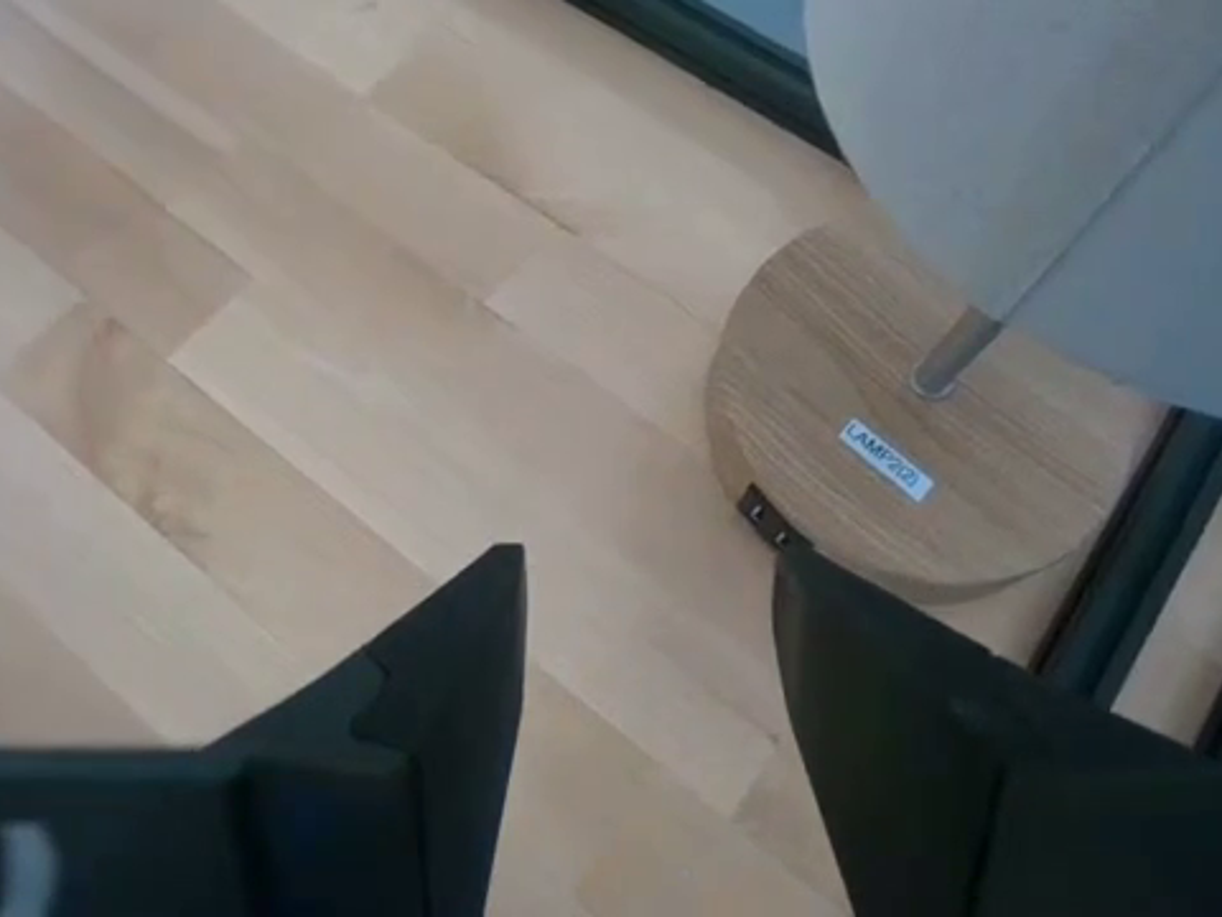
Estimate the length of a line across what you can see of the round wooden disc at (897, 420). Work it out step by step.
Real size ≈ 13.3 cm
Endpoints: (734, 310), (1080, 543)
Apparent size = sqrt((1080 - 734)^2 + (543 - 310)^2) = 417 px
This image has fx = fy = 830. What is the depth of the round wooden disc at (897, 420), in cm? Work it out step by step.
Depth = focal length * real size / apparent size = 830 * 13.3 / 417 = 26.5 cm
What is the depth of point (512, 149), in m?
0.35
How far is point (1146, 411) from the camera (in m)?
0.31
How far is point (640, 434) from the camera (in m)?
0.31
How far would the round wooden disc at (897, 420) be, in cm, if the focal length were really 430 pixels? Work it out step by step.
Depth = focal length * real size / apparent size = 430 * 13.3 / 417 = 13.7 cm
